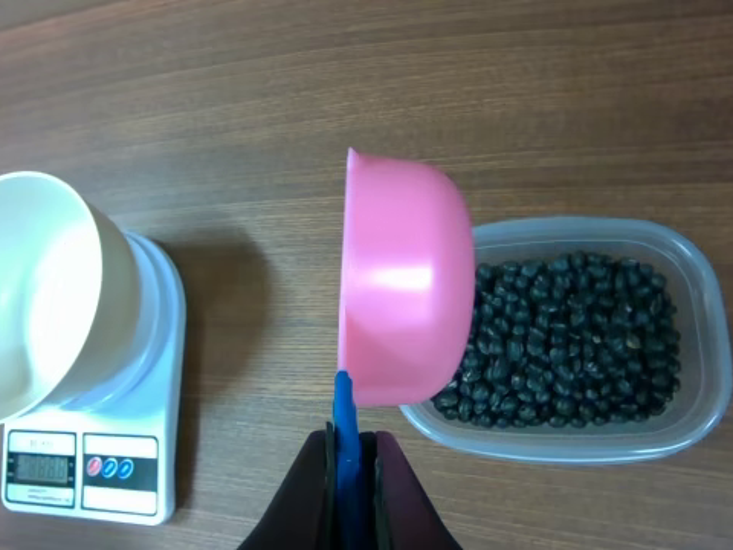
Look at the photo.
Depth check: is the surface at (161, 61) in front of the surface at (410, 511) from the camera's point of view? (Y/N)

N

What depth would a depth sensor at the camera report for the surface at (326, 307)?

364 millimetres

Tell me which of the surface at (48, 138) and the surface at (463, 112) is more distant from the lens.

the surface at (48, 138)

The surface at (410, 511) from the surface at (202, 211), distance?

384 millimetres

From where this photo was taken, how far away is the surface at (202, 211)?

410 millimetres

